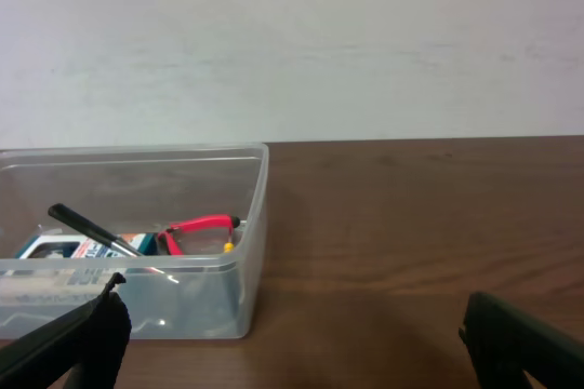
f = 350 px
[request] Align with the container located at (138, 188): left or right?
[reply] left
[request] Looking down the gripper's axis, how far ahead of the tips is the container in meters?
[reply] Approx. 0.30 m.
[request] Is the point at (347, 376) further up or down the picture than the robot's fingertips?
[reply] Down.
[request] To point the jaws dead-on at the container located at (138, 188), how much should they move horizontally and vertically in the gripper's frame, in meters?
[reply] Left: 0.18 m; down: 0.09 m.
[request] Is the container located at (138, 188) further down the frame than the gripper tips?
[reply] No.
